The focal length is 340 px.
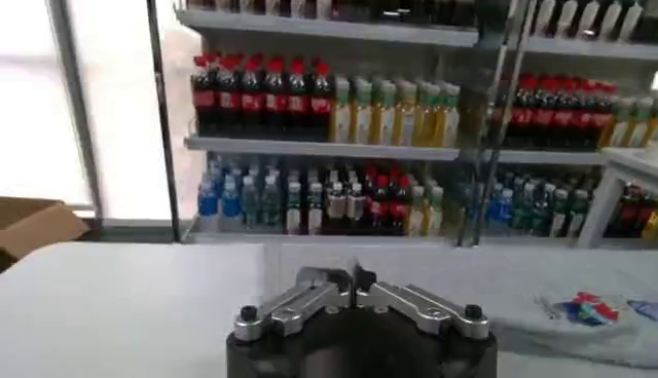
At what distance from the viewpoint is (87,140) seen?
5.293 ft

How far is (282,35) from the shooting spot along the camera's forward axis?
4.156 feet

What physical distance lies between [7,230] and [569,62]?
7.773 ft

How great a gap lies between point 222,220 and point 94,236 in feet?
3.511

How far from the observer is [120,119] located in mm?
1615

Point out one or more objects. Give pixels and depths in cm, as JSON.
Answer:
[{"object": "shirt", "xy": [495, 297], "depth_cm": 32.3}]

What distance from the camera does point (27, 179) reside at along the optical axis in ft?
5.541

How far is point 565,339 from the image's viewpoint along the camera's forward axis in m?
0.279

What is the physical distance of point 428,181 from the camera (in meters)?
1.269

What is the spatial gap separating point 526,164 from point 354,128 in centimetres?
78.6

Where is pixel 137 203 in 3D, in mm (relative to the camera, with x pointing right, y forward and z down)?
(-1013, 1773, 55)

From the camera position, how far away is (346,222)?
121.2 centimetres

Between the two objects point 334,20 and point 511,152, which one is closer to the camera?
point 334,20

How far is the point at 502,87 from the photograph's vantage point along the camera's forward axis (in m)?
0.958

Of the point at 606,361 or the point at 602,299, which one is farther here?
the point at 602,299

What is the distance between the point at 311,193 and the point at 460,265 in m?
0.823

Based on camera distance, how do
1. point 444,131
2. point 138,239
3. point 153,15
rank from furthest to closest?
point 138,239 → point 444,131 → point 153,15

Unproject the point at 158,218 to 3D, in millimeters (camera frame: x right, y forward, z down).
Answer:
(-920, 1816, 134)
